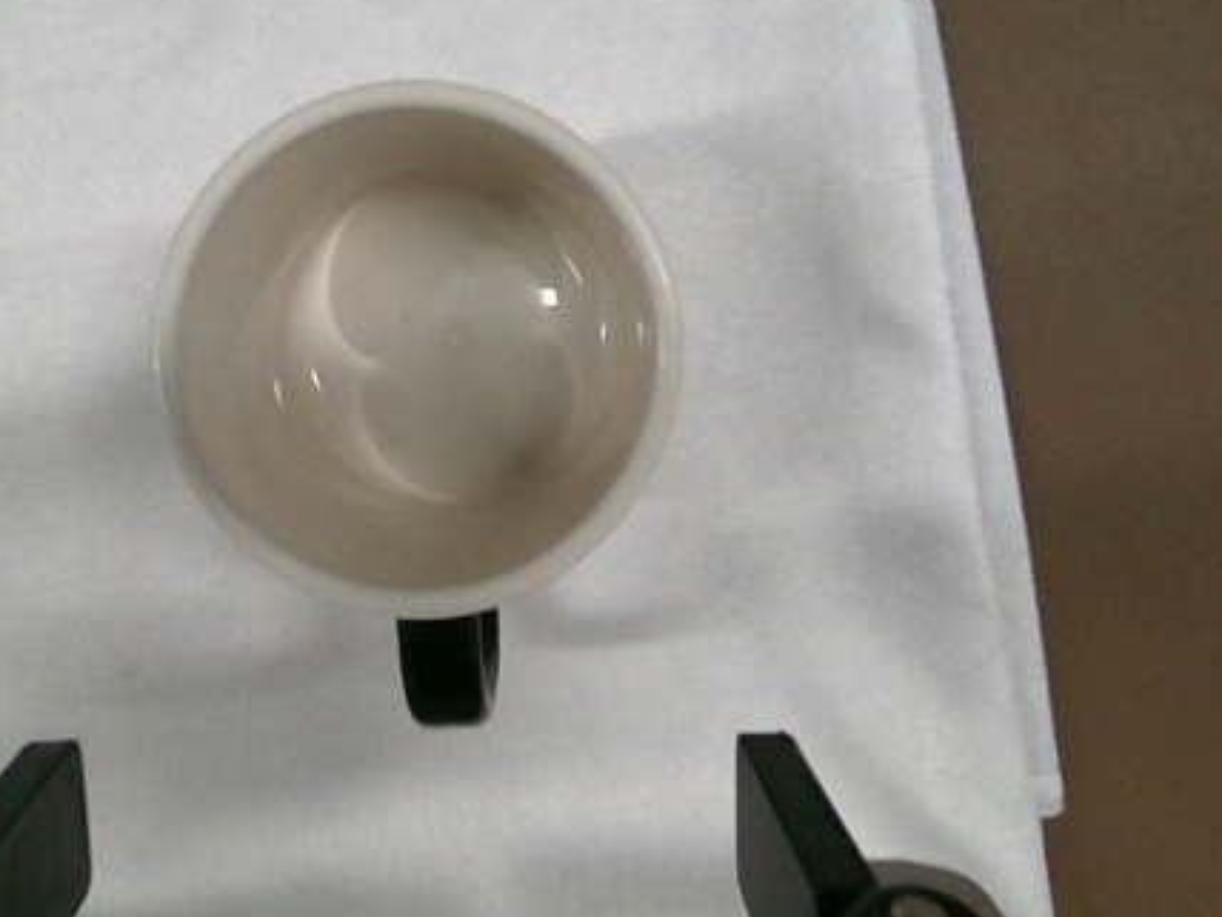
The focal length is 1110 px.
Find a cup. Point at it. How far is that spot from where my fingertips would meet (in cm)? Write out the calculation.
Where the fingertips would meet: at (413, 752), depth ≈ 16.4 cm
Cup: at (418, 358), depth ≈ 28.2 cm
Forward = object depth - fingertip depth = 28.2 - 16.4 = 11.8 cm
Right of the fingertips ≈ -0.6 cm
Down from the fingertips ≈ -5.8 cm
Distance = √(forward² + right² + down²) = √(11.8² + (-0.6)² + (-5.8)²) = 13.2 cm
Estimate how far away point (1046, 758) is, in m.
0.270
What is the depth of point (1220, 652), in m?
0.272
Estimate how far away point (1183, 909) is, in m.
0.273
